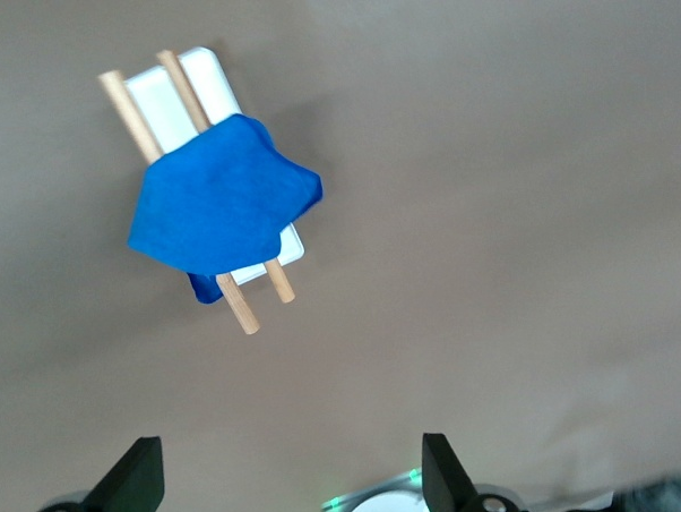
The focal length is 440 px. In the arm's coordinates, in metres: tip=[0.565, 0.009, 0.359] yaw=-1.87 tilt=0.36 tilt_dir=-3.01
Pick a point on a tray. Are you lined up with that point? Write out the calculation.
Tray: at (210, 85)
Where the gripper would land: (266, 239)
Error right in the image ~ -0.041 m
Error up in the image ~ 0.126 m
Image right, in the arm's axes = (cos(yaw), sin(yaw)) = (cos(-1.87), sin(-1.87)) = (-0.295, -0.956)
Image up, in the arm's axes = (-sin(yaw), cos(yaw)) = (0.956, -0.295)
Move = error right * image right + error up * image up = -0.041 * (-0.295, -0.956) + 0.126 * (0.956, -0.295) = (0.133, 0.002) m
New position = tip + move = (0.565, 0.009) + (0.133, 0.002) = (0.698, 0.011) m
Length of the move = sqrt(0.133**2 + 0.002**2) = 0.133 m
Lined up (within 0.02 m)? 0.133 >= 0.02, so no
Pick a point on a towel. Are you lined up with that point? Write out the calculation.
Towel: at (223, 198)
Where the gripper would land: (266, 239)
Error right in the image ~ -0.032 m
Error up in the image ~ 0.040 m
Image right, in the arm's axes = (cos(yaw), sin(yaw)) = (cos(-1.87), sin(-1.87)) = (-0.295, -0.956)
Image up, in the arm's axes = (-sin(yaw), cos(yaw)) = (0.956, -0.295)
Move = error right * image right + error up * image up = -0.032 * (-0.295, -0.956) + 0.040 * (0.956, -0.295) = (0.048, 0.019) m
New position = tip + move = (0.565, 0.009) + (0.048, 0.019) = (0.613, 0.028) m
Length of the move = sqrt(0.048**2 + 0.019**2) = 0.052 m
Lined up (within 0.02 m)? 0.052 >= 0.02, so no
